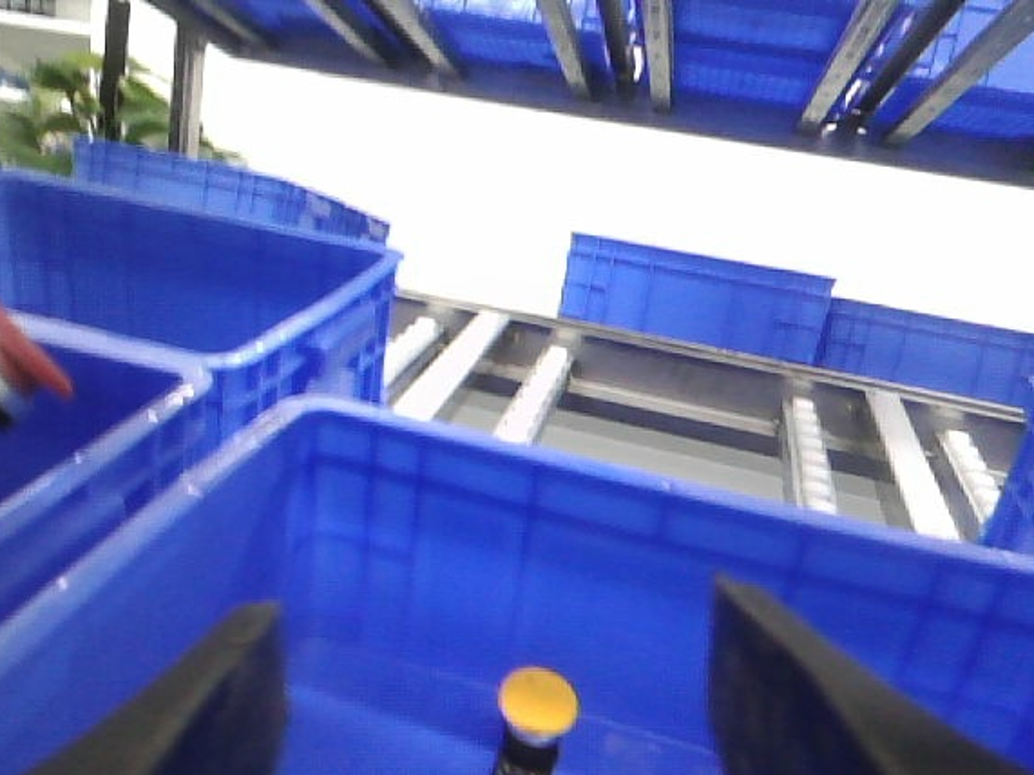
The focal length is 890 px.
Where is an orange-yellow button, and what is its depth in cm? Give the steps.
Location: (538, 698)
Edge pixels: (499, 689), (577, 715)
Size in the image = √((577 − 499)² + (715 − 689)²) = 82 px
Real size ≈ 3.9 cm
Distance from the camera = focal length × real size ÷ size in the image = 890 × 3.9 ÷ 82 = 42.3 cm
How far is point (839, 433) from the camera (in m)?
1.09
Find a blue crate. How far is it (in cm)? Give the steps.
Location: (670, 294)
Edge pixels: (567, 275), (823, 322)
Size in the image = √((823 − 567)² + (322 − 275)²) = 260 px
Real size ≈ 42.2 cm
Distance from the camera = focal length × real size ÷ size in the image = 890 × 42.2 ÷ 260 = 144.5 cm
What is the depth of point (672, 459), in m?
1.05
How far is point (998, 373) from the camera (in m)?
1.72
